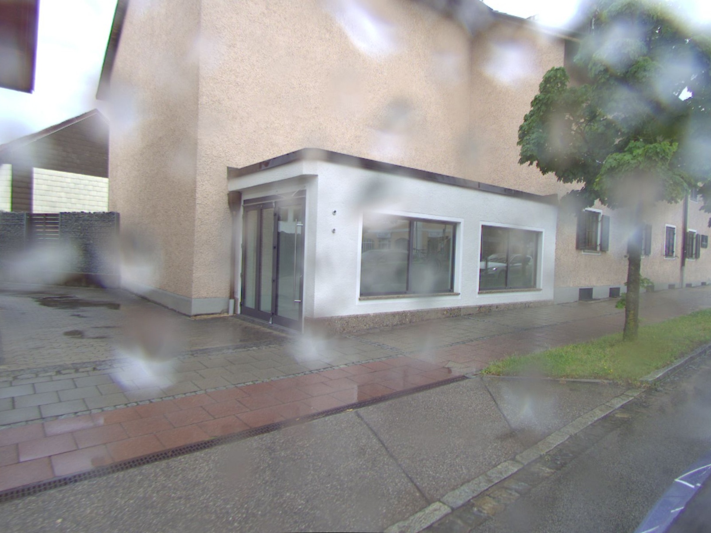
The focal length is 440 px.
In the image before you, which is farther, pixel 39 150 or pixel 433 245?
pixel 39 150

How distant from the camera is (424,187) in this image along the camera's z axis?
9.12 metres

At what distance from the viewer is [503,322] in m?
9.31

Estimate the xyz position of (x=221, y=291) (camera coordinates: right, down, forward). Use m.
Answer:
(-3.03, 0.53, 9.81)

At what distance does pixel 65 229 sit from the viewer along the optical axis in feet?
49.7

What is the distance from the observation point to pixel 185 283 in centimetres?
971

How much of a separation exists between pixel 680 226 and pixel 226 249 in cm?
1986

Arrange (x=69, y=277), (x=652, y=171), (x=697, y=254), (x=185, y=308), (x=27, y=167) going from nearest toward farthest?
1. (x=652, y=171)
2. (x=185, y=308)
3. (x=69, y=277)
4. (x=697, y=254)
5. (x=27, y=167)

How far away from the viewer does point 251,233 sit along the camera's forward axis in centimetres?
1006

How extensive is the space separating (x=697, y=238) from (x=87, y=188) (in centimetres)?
3798

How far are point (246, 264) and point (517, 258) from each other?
814cm

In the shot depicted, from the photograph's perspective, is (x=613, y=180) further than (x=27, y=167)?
No

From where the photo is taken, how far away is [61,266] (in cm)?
1526

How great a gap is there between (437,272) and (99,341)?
993 centimetres

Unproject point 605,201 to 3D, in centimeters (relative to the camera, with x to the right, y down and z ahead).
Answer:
(461, -116, 835)

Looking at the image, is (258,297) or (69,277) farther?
(69,277)

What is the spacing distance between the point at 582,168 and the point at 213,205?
729 centimetres

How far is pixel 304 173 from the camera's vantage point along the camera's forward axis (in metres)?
7.50

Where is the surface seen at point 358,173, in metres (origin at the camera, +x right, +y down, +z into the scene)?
(0.05, -1.61, 7.92)

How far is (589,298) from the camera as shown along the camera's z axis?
13937 mm

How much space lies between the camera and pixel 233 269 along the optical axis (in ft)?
31.9

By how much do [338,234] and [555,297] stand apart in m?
8.00

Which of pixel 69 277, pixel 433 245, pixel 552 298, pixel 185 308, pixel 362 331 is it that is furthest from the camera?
pixel 69 277
